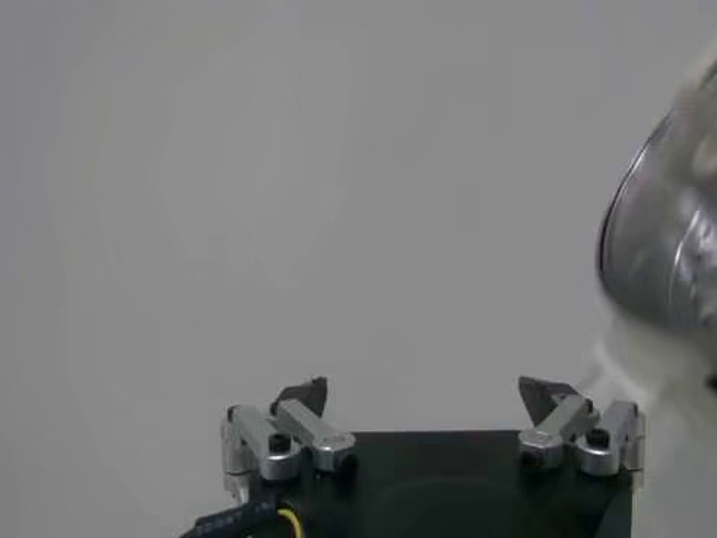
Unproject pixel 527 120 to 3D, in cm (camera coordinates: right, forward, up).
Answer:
(19.1, 52.6, 16.7)

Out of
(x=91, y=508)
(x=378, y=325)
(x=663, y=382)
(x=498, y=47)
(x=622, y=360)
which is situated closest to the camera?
(x=663, y=382)

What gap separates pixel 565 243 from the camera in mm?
561

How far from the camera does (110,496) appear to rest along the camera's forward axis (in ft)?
2.267

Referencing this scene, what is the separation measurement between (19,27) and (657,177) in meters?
0.653

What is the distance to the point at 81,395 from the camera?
2.134 ft

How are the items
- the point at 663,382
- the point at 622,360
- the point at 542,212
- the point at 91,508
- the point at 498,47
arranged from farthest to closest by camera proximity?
the point at 91,508, the point at 542,212, the point at 498,47, the point at 622,360, the point at 663,382

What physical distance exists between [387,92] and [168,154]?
0.847 feet

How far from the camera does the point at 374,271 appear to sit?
0.585m

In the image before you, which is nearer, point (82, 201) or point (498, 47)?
point (498, 47)

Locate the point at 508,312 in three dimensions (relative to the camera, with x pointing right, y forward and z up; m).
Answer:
(0.189, 0.588, -0.054)

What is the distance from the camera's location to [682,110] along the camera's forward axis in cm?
36.1

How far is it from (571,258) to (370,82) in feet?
1.030

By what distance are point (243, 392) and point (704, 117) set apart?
1.899ft

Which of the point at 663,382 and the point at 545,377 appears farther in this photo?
the point at 545,377

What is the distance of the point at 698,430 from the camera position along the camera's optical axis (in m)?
0.282

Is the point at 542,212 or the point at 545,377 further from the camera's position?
the point at 545,377

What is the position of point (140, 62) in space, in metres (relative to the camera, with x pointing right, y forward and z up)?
(-0.239, 0.549, 0.227)

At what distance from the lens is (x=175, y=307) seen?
2.007 feet

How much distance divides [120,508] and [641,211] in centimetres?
75.3

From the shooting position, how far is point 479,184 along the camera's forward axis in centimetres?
54.9

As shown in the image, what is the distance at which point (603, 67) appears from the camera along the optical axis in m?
0.505

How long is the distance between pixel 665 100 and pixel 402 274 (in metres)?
0.355
